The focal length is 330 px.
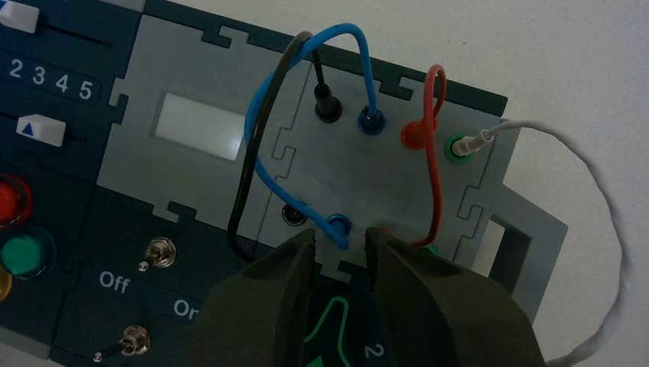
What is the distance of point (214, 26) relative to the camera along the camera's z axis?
0.172 metres

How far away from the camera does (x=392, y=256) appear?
10.2 cm

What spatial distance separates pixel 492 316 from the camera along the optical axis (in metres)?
0.070

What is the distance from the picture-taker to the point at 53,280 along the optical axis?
18.7 cm

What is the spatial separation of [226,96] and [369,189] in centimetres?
9.0

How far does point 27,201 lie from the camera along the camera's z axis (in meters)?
0.185

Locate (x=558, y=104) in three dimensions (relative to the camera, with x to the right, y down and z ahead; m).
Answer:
(0.174, -0.059, 0.234)

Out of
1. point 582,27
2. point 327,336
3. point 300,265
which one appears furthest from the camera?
point 582,27

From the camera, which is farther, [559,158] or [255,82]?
[559,158]

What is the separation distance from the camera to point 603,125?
0.232 meters

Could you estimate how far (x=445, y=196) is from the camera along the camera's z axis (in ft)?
0.530

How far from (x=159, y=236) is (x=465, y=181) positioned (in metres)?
0.165

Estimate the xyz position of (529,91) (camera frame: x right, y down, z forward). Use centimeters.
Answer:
(15.3, -6.9, 23.6)

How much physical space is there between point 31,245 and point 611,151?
1.243ft

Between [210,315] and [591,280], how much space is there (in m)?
0.279

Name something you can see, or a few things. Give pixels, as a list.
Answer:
- red wire [431,169]

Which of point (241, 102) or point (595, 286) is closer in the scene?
point (241, 102)

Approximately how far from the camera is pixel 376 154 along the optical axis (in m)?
0.165
